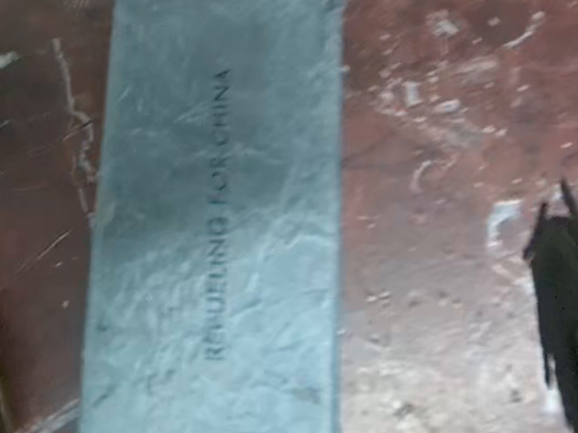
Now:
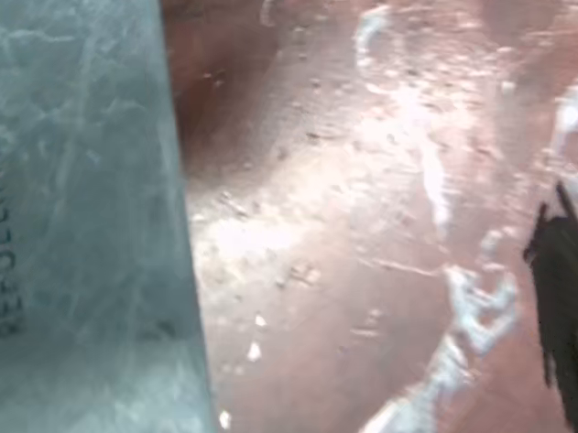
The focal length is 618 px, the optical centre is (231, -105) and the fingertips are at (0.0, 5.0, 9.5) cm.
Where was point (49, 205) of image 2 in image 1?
[249, 274]
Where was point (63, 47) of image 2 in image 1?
[276, 167]
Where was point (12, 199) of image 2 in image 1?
[228, 262]
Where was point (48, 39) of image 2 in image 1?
[267, 160]
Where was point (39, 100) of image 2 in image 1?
[255, 199]
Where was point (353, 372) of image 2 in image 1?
out of view
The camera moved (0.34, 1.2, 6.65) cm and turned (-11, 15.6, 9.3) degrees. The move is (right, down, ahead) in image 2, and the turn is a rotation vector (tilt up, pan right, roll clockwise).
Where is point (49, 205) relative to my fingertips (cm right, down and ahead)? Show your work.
Match in image 1: (249, 274)
Lens distortion: small
Without the rotation = (249, 274) rotated by (11, -15.6, -9.3) degrees = (132, 137)
Shift in x = 132 - 49 = 83 px
Pixels from centre = 132 - 231 = -99 px
Depth = (focal length * move right - pixels from centre * move ahead) / shift = (618 * 0.34 - (-99) * 6.65) / 83 = (210.12 - (-658.35)) / 83 = 868.47 / 83 = 10.5 cm
Right of the camera: about -3.1 cm
Down from the camera: about 5.0 cm
Offset = (right, down, depth) - fingertips = (-3.1, 5.0, 10.5) - (0.0, 5.0, 9.5) = (-3.1, 0.0, 1.0) cm
Between the fingers? maybe
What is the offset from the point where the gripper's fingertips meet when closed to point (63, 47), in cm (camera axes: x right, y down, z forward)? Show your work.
Match in image 1: (276, 167)
Lens distortion: small
Without the rotation = (276, 167) rotated by (11, -15.6, -9.3) degrees = (141, 40)
Shift in x = 141 - 63 = 78 px
Pixels from centre = 141 - 231 = -90 px
Depth = (focal length * move right - pixels from centre * move ahead) / shift = (618 * 0.34 - (-90) * 6.65) / 78 = (210.12 - (-598.5)) / 78 = 808.62 / 78 = 10.4 cm
Right of the camera: about -2.8 cm
Down from the camera: about 2.4 cm
Offset = (right, down, depth) - fingertips = (-2.8, 2.4, 10.4) - (0.0, 5.0, 9.5) = (-2.8, -2.6, 0.9) cm
Between the fingers? no
